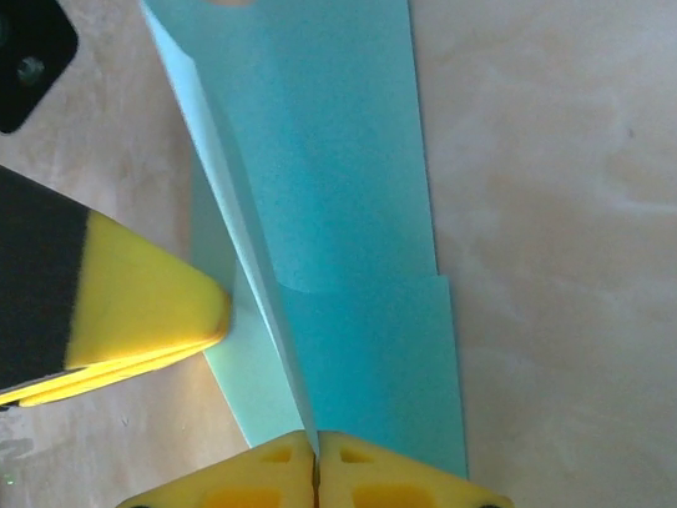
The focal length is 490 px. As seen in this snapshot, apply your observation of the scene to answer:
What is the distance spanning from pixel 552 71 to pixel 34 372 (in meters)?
0.115

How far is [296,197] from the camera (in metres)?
0.123

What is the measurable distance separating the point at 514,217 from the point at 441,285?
0.018m

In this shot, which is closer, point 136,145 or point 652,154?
point 652,154

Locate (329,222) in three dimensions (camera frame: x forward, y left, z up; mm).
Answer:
(115, 2, 7)

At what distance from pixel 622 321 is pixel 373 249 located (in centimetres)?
4.9

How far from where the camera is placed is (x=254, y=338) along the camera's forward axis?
13.5 cm

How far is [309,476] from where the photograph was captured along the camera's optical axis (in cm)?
7.1

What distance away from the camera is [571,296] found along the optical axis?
0.079 m

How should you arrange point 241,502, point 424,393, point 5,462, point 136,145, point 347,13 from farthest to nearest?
point 5,462 → point 136,145 → point 347,13 → point 424,393 → point 241,502

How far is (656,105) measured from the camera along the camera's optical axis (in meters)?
0.074

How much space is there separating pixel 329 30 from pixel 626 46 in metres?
0.070

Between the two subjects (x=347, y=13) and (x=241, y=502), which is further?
(x=347, y=13)

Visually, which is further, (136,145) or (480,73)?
(136,145)

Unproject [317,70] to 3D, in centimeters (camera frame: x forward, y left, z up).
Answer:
(12.5, 0.5, 4.6)

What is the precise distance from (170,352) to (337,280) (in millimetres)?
47

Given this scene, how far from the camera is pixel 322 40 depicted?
0.125 meters

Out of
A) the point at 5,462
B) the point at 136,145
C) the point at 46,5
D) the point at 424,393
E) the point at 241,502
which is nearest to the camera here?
the point at 241,502

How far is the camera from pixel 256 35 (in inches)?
5.65

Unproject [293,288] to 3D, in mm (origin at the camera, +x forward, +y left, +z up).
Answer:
(118, 11, -8)

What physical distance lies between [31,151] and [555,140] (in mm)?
397

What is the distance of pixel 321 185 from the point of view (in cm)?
11.9

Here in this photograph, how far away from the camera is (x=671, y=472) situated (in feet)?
0.218
